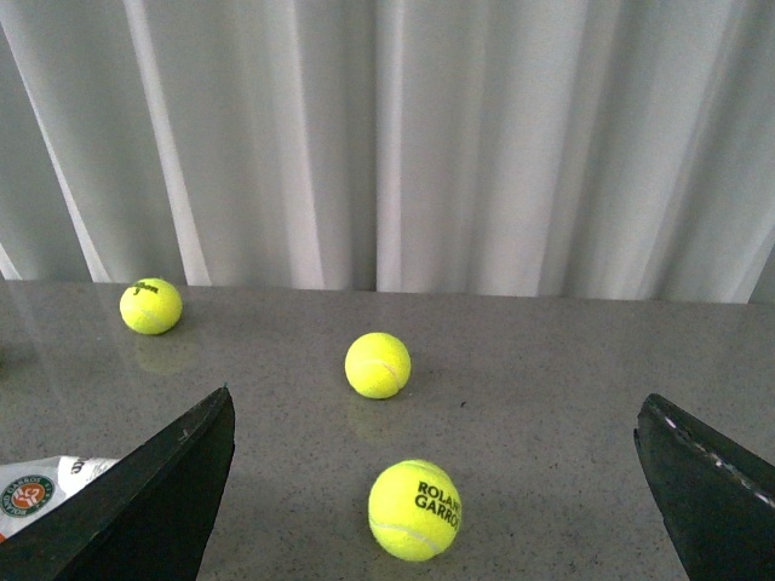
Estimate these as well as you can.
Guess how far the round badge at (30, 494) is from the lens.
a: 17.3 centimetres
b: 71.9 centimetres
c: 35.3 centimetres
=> c
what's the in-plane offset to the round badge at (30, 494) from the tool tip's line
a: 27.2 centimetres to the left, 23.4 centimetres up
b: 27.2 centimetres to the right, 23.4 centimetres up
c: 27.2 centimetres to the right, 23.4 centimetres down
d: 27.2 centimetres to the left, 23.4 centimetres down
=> d
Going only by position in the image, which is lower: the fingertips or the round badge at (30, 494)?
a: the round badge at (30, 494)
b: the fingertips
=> a
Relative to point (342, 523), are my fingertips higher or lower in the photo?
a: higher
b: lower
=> a
